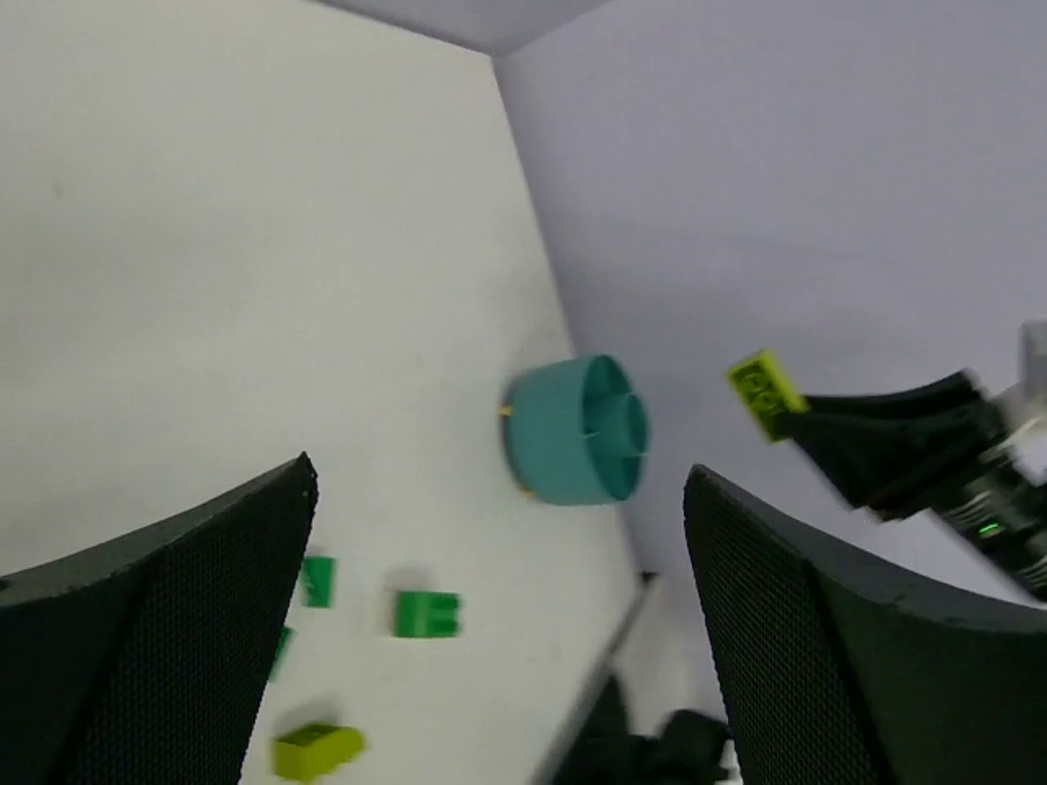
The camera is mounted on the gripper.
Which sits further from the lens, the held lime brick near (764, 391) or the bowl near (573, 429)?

the bowl

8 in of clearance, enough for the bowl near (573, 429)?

yes

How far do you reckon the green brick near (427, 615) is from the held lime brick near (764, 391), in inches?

around 11.5 in

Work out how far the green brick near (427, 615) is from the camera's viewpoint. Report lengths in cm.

around 45.8 cm

